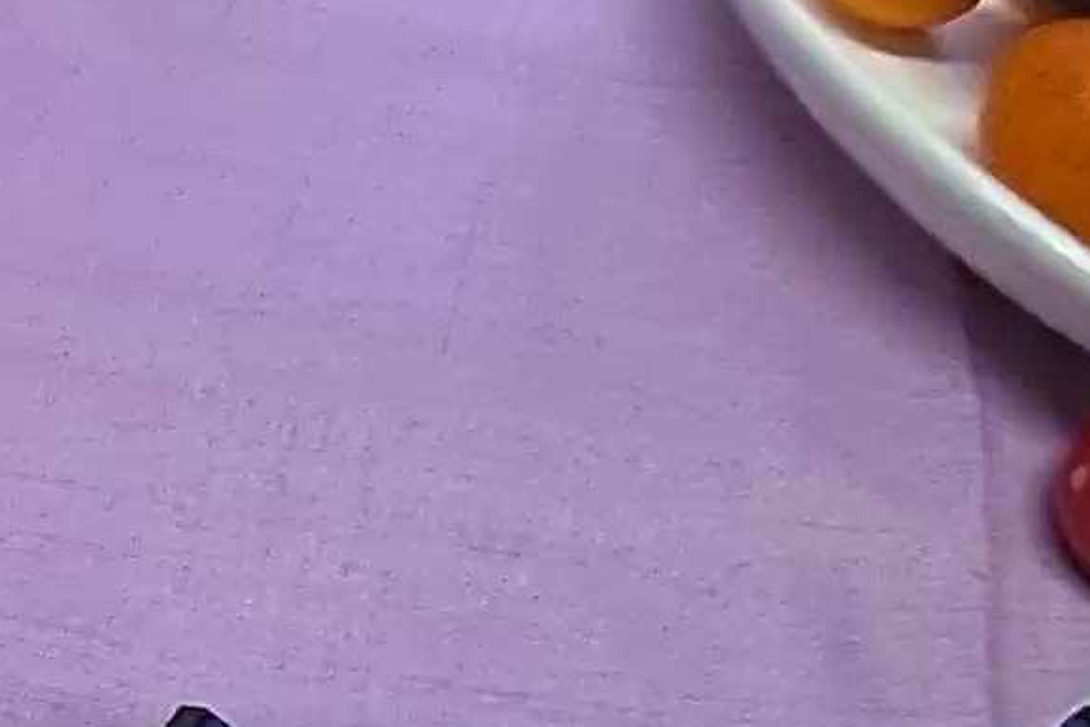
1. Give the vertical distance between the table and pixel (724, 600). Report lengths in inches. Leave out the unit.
0.0
